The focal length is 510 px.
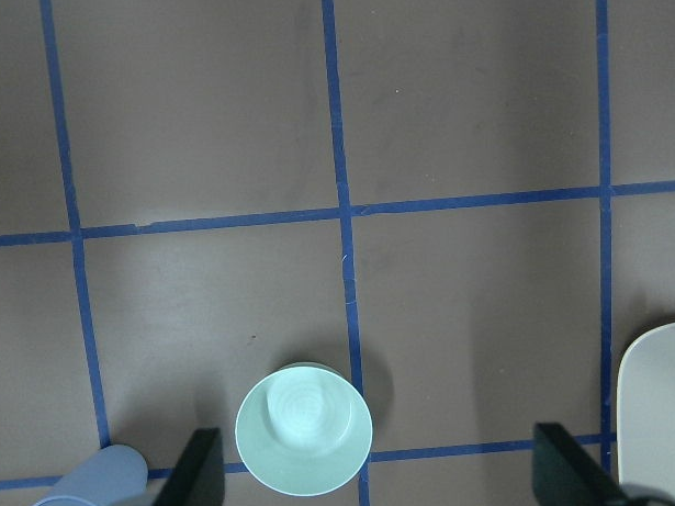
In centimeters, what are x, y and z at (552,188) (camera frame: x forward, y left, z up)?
(45.5, -19.2, 5.8)

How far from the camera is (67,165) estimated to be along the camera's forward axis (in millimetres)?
445

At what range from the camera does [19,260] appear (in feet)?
1.49

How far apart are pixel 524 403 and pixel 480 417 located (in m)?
0.04

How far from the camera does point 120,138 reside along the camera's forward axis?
1.450 ft

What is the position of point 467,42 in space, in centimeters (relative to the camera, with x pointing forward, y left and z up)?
(43.7, -11.1, 18.0)

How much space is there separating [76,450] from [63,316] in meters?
0.13

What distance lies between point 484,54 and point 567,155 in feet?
0.38

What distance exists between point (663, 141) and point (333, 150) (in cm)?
29.3

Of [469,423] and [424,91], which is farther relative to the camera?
[469,423]

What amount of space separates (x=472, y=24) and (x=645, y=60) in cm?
15.5

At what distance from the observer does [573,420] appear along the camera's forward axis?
48.7 centimetres

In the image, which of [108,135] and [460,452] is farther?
[460,452]

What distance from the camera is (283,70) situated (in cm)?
43.7

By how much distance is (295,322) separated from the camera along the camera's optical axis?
468mm

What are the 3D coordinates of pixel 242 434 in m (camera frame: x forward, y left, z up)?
(0.443, 0.083, -0.158)

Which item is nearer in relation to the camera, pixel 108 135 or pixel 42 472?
pixel 108 135

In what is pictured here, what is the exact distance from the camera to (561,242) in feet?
1.52

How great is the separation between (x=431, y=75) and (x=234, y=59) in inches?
6.68

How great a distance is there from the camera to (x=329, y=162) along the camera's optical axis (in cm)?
44.8

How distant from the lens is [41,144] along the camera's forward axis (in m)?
0.44
